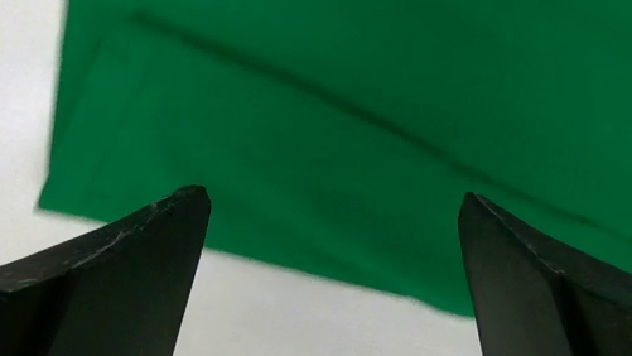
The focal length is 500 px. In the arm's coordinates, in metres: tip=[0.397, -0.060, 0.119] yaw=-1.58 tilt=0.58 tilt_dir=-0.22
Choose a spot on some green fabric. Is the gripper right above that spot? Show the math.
Green fabric: pixel (310, 34)
Spot straight below the gripper: (313, 115)
Gap right in the image ≈ -0.001 m
Gap up in the image ≈ 0.039 m
Image right, in the arm's axes = (cos(yaw), sin(yaw)) = (cos(-1.58), sin(-1.58)) = (-0.009, -1.000)
Image up, in the arm's axes = (-sin(yaw), cos(yaw)) = (1.000, -0.009)
Move = gap right · image right + gap up · image up = -0.001 · (-0.009, -1.000) + 0.039 · (1.000, -0.009) = (0.039, 0.001) m
New position = tip + move = (0.397, -0.060) + (0.039, 0.001) = (0.436, -0.059) m
Length of the move = √(0.039² + 0.001²) = 0.039 m
Lined up (within 0.02 m)? 0.039 ≥ 0.02, so no
